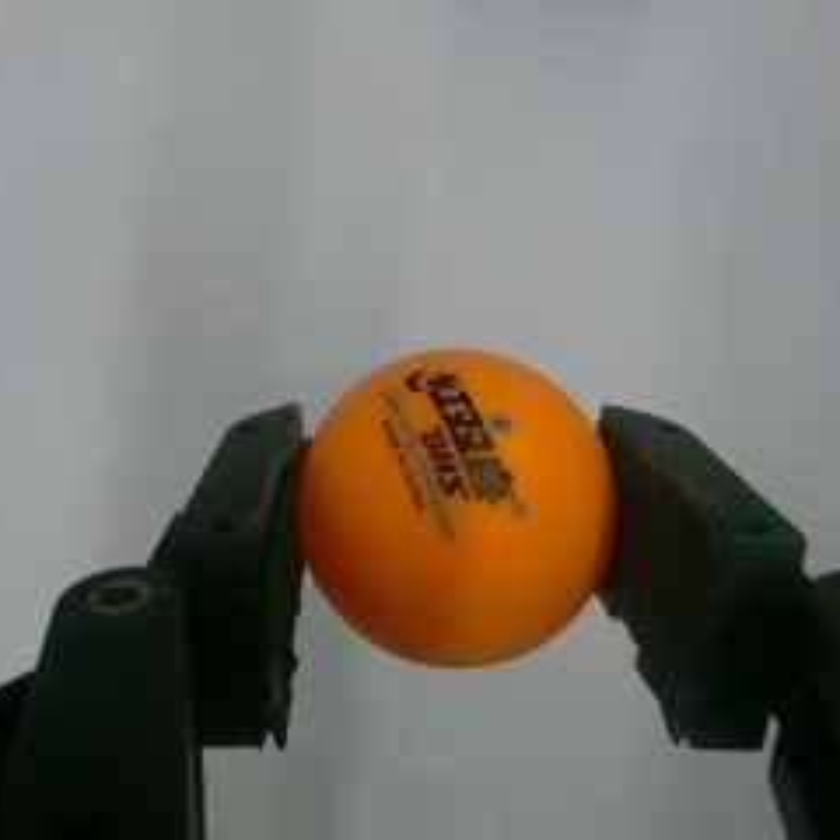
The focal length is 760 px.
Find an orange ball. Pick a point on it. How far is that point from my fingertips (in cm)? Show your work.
Where the fingertips would meet: pixel (450, 470), depth ≈ 11.4 cm
Orange ball: pixel (453, 491), depth ≈ 6.9 cm
Ahead = object depth - fingertip depth = 6.9 - 11.4 = -4.5 cm
Right of the fingertips ≈ -0.3 cm
Down from the fingertips ≈ -0.1 cm
Straight-line distance = sqrt(ahead^2 + right^2 + down^2) = sqrt((-4.5)^2 + (-0.3)^2 + (-0.1)^2) = 4.5 cm
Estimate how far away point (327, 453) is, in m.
0.078
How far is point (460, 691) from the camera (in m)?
0.279
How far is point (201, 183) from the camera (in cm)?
31.9
